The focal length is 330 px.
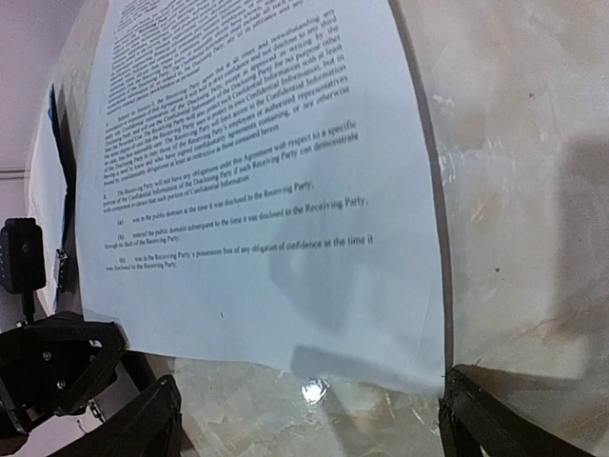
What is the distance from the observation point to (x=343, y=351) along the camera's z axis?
11.6 centimetres

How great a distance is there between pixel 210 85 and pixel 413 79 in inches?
3.91

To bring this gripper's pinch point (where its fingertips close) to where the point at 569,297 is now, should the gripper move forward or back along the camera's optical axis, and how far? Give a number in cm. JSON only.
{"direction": "back", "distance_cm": 2.3}

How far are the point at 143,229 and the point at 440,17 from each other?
7.36 inches

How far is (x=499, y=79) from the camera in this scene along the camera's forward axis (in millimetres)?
76

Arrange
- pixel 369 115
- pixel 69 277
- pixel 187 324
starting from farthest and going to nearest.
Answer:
pixel 69 277
pixel 187 324
pixel 369 115

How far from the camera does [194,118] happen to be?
15.3 centimetres

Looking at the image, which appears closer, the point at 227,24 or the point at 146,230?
the point at 227,24

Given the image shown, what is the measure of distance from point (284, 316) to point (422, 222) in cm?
6.9

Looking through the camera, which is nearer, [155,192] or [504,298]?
[504,298]

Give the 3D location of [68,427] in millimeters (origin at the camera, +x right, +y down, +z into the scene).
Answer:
(-664, 558, 619)

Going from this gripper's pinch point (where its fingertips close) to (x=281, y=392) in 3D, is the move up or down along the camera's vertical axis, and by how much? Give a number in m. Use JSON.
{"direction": "down", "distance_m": 0.024}

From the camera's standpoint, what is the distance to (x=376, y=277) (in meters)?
0.106

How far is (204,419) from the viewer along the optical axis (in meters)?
0.184

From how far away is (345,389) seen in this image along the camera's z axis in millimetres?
117

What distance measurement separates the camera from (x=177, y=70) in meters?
0.161

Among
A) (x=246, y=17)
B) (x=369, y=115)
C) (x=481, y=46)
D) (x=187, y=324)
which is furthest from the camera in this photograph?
(x=187, y=324)

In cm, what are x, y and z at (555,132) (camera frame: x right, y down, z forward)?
(6.9, -2.6, 6.9)

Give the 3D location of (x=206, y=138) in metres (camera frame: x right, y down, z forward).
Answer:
(-0.048, -0.043, 0.148)

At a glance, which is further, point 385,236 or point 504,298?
point 385,236

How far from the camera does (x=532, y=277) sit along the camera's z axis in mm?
77

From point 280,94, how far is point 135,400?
118mm

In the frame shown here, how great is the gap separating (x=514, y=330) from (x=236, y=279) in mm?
114

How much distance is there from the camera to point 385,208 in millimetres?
102

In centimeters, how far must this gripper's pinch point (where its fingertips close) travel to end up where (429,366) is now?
4.1

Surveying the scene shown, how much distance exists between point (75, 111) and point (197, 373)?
313 millimetres

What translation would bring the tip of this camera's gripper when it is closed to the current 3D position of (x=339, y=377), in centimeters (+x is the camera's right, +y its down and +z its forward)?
(1.2, 0.6, 2.5)
